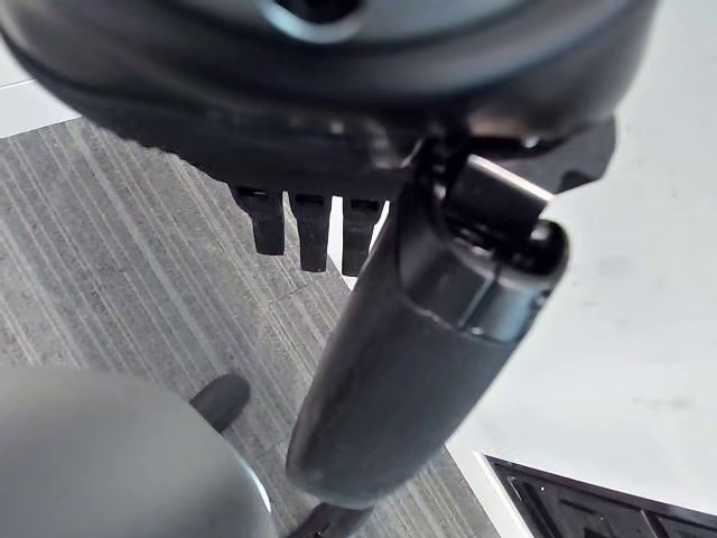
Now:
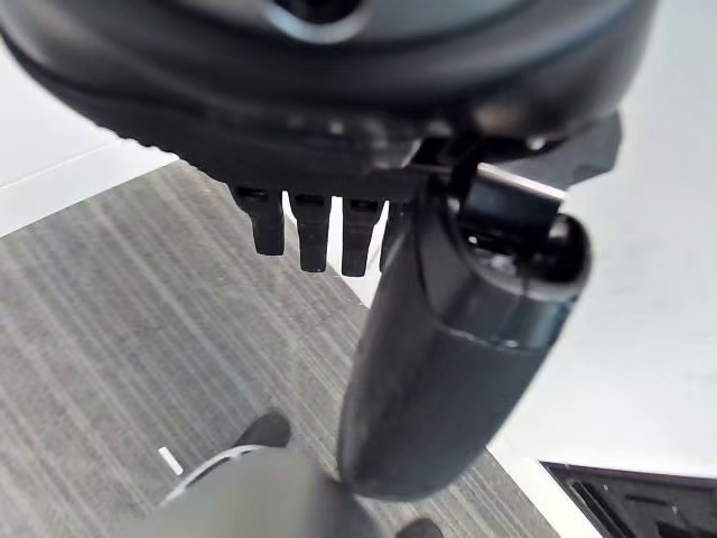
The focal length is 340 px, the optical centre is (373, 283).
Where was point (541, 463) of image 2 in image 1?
[486, 457]
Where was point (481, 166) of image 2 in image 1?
moved
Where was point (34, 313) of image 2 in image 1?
out of view
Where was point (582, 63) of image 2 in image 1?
on the gripper
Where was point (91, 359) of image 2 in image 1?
[49, 290]
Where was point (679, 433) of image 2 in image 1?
[621, 450]
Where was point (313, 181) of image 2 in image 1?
on the gripper
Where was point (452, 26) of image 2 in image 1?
on the gripper
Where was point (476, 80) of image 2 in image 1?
on the gripper
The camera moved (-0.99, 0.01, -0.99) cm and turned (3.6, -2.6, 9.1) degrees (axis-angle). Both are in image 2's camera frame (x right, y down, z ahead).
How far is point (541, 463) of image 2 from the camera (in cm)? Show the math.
Match in image 1: (486, 457)
Lens distortion: small
Corrected for the turn = (486, 457) rotated by (-3.6, 2.6, -9.1) degrees = (537, 466)
Shift in x = 537 - 541 = -4 px, too small to triangulate
Depth by eye ~ 58.1 cm
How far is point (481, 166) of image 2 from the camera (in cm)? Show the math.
Match in image 1: it moved, so can't triangulate
Depth by eye ~ 5.9 cm
